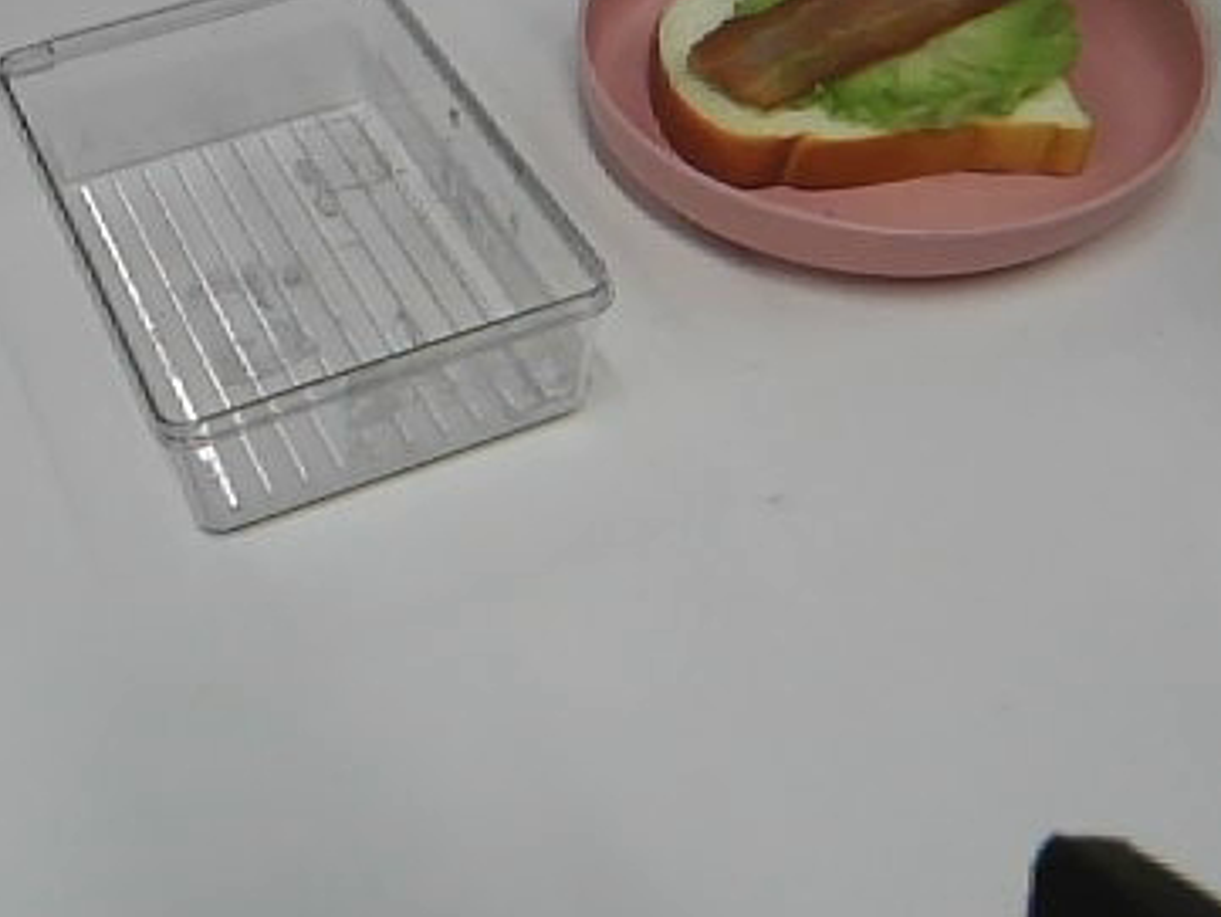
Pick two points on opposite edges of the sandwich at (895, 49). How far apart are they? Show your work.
True size ≈ 13.9 cm
Edges: (655, 63), (1078, 39)
Size in the image = √((1078 − 655)² + (63 − 39)²) = 424 px
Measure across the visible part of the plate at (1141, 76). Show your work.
True size ≈ 20.3 cm
Edges: (583, 72), (1209, 72)
Size in the image = 1209 − 583 = 626 px
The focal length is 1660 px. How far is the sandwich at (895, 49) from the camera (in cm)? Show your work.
Depth = focal length × true size ÷ size in the image = 1660 × 13.9 ÷ 424 = 54.4 cm
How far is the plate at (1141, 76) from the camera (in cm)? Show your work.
Depth = focal length × true size ÷ size in the image = 1660 × 20.3 ÷ 626 = 53.8 cm
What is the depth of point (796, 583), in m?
0.450
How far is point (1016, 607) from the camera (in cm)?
44.3
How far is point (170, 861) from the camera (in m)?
0.401
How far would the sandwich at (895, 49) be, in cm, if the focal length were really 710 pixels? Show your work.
Depth = focal length × true size ÷ size in the image = 710 × 13.9 ÷ 424 = 23.3 cm
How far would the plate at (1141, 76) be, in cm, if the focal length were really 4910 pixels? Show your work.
Depth = focal length × true size ÷ size in the image = 4910 × 20.3 ÷ 626 = 159.2 cm
